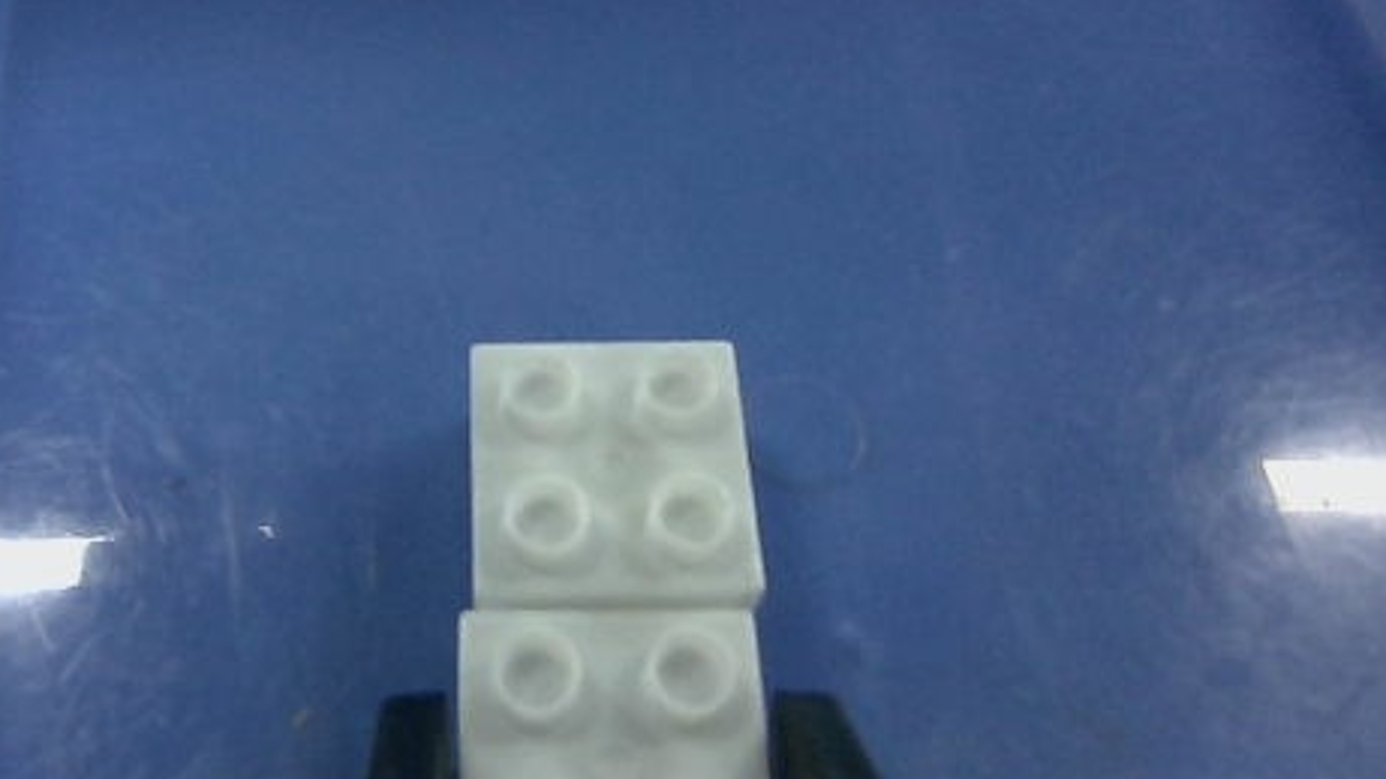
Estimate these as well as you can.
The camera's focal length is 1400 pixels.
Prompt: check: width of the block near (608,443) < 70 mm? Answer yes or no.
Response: Yes.

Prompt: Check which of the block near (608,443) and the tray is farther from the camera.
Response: The tray.

